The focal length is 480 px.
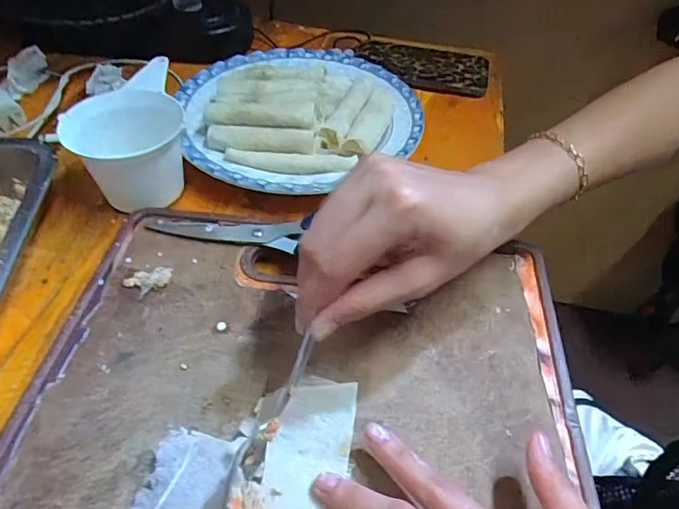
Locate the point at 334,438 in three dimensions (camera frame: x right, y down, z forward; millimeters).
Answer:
(-2, 95, 249)

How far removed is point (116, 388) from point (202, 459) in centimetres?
6.8

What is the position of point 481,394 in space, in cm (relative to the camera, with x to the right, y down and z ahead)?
(7.9, 7.8, 26.8)

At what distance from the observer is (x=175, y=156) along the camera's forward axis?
38.1 centimetres

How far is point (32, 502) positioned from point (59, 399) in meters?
0.05

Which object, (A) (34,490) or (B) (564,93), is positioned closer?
(A) (34,490)

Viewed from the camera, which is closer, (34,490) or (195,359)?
(34,490)

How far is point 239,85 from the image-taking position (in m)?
0.42

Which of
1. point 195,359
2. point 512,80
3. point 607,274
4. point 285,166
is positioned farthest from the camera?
point 607,274

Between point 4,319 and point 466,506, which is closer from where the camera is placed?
point 466,506

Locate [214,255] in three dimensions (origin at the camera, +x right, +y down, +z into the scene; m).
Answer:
(-0.086, 0.001, 0.331)

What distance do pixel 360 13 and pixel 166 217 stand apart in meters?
0.49

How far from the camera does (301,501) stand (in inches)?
8.96

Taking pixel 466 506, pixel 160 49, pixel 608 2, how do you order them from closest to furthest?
1. pixel 466 506
2. pixel 160 49
3. pixel 608 2

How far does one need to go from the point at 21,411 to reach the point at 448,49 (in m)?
0.55

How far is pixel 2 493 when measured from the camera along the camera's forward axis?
0.744ft

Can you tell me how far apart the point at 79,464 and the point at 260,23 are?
51.9 centimetres

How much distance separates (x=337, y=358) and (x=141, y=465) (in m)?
0.11

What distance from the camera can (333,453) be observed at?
24.4 cm

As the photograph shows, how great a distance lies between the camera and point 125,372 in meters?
0.27

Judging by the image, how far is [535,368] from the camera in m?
0.28

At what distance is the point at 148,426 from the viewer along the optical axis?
0.823 feet

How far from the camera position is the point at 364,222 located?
0.695 ft
